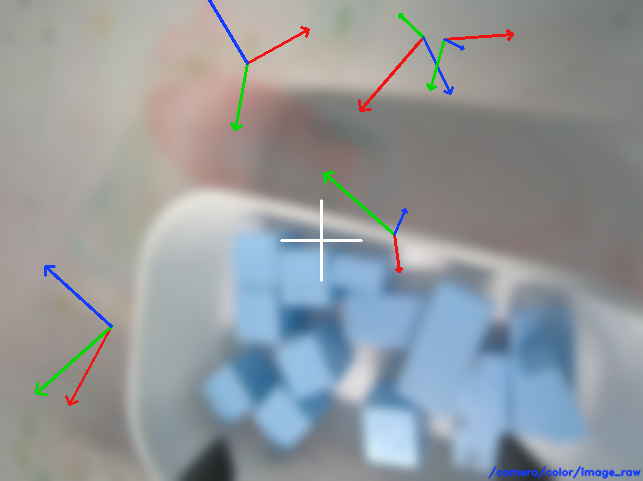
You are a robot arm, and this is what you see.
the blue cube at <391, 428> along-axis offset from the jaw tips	6.7 cm
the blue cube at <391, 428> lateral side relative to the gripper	right
